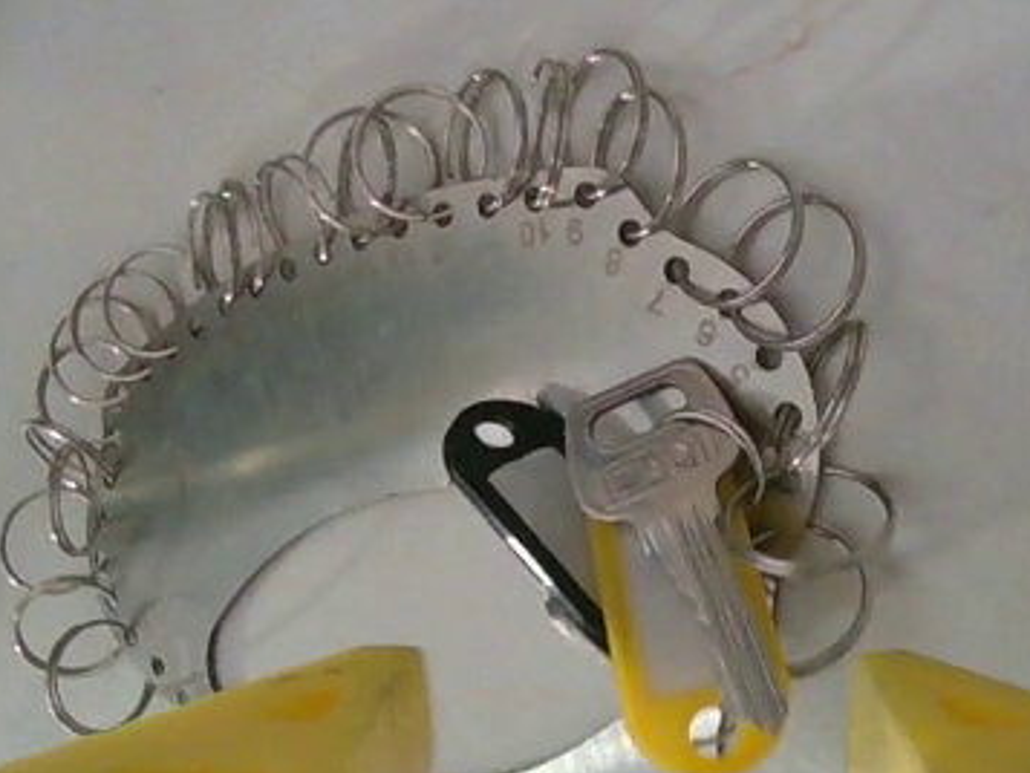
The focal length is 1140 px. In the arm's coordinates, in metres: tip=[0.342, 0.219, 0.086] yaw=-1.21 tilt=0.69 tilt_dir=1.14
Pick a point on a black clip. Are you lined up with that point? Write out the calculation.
Black clip: at (506, 509)
Where the gripper would land if it went straight down: (904, 543)
Offset right in the image ≈ -0.052 m
Offset up in the image ≈ 0.003 m
Image right, in the arm's axes = (cos(yaw), sin(yaw)) = (cos(-1.21), sin(-1.21)) = (0.353, -0.936)
Image up, in the arm's axes = (-sin(yaw), cos(yaw)) = (0.936, 0.353)
Move = offset right × image right + offset up × image up = -0.052 × (0.353, -0.936) + 0.003 × (0.936, 0.353) = (-0.016, 0.050) m
Target = tip + move = (0.342, 0.219) + (-0.016, 0.050) = (0.326, 0.269) m
Length of the move = √((-0.016)² + 0.050²) = 0.052 m
Lined up (within 0.02 m)? 0.052 ≥ 0.02, so no
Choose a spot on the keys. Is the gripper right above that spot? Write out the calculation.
Keys: at (688, 569)
Where the gripper would land if it went straight down: (904, 543)
Offset right in the image ≈ -0.022 m
Offset up in the image ≈ -0.002 m
Image right, in the arm's axes = (cos(yaw), sin(yaw)) = (cos(-1.21), sin(-1.21)) = (0.353, -0.936)
Image up, in the arm's axes = (-sin(yaw), cos(yaw)) = (0.936, 0.353)
Move = offset right × image right + offset up × image up = -0.022 × (0.353, -0.936) + (-0.002) × (0.936, 0.353) = (-0.010, 0.020) m
Target = tip + move = (0.342, 0.219) + (-0.010, 0.020) = (0.332, 0.239) m
Length of the move = √((-0.010)² + 0.020²) = 0.022 m
Lined up (within 0.02 m)? 0.022 ≥ 0.02, so no
